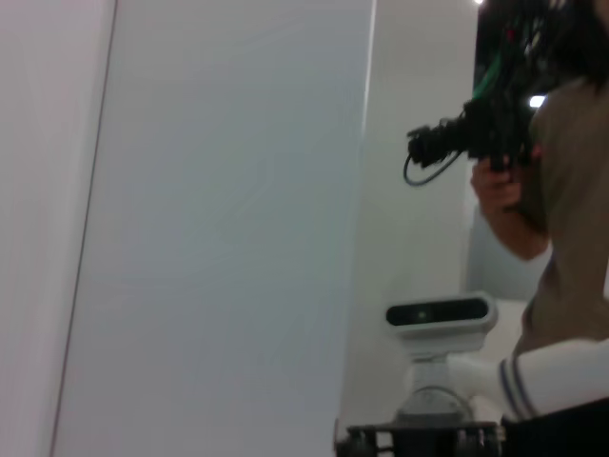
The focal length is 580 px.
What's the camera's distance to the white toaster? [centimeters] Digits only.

White toaster not visible.

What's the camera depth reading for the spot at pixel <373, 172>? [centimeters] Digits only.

184.0

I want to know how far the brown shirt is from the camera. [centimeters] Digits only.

91.2

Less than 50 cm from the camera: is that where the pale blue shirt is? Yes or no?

Can't see any pale blue shirt.

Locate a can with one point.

Not in frame.

